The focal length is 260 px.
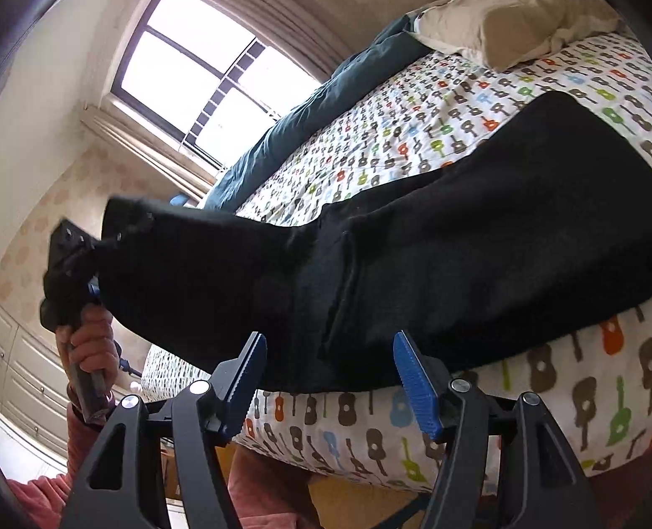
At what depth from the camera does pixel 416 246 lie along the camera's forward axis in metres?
0.185

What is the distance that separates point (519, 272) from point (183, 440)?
16.1 cm

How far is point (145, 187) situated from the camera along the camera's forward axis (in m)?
2.105

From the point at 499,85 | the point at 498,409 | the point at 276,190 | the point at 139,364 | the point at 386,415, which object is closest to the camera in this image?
the point at 498,409

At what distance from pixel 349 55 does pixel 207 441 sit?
175.1 centimetres

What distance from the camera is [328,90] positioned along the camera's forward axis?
2.311 feet

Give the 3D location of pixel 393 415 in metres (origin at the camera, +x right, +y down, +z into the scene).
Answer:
(0.048, 0.107, 0.155)

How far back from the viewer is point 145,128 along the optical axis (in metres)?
1.629

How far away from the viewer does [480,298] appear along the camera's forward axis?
0.125 m

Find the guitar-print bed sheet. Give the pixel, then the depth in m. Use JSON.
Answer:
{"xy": [401, 443], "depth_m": 0.141}

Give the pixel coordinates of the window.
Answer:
[211, 67]

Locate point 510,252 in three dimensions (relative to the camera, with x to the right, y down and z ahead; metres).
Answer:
(0.106, -0.008, 0.120)

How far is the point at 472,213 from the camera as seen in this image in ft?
0.493

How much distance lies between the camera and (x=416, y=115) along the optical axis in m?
0.363

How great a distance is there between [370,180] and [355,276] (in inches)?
7.43

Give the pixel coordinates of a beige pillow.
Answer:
[508,24]

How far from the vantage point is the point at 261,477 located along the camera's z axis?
0.323m

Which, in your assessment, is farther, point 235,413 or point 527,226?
point 527,226

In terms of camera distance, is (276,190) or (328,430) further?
(276,190)

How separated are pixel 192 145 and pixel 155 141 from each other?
1.217ft
